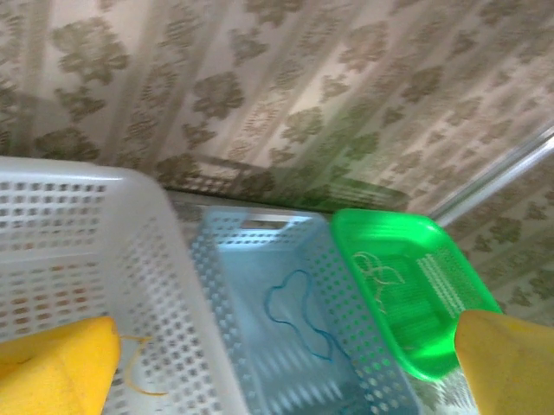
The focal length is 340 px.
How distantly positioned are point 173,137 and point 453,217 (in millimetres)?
747

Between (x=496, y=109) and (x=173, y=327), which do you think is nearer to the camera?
(x=173, y=327)

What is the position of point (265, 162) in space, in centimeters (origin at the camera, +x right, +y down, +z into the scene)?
(-2.4, -7.3, 54.4)

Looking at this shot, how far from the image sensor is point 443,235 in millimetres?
715

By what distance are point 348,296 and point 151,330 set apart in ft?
0.874

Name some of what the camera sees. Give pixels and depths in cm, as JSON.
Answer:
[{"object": "white basket", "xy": [86, 173], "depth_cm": 30.6}]

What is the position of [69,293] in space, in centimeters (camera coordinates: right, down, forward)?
(-20.7, 8.4, 32.8)

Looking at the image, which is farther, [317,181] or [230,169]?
[317,181]

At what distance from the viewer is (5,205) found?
0.284 meters

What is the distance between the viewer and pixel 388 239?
693 millimetres

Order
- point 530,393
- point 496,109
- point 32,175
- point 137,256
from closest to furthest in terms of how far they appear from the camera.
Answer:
point 530,393
point 32,175
point 137,256
point 496,109

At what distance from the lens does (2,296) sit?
0.296 m

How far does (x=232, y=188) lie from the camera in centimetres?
56.8

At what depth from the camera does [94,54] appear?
0.334 m

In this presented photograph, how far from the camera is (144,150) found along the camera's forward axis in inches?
17.69

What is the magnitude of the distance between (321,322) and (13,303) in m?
0.365

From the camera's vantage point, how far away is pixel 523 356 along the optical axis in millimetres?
69

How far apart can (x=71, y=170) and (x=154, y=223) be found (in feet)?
0.280
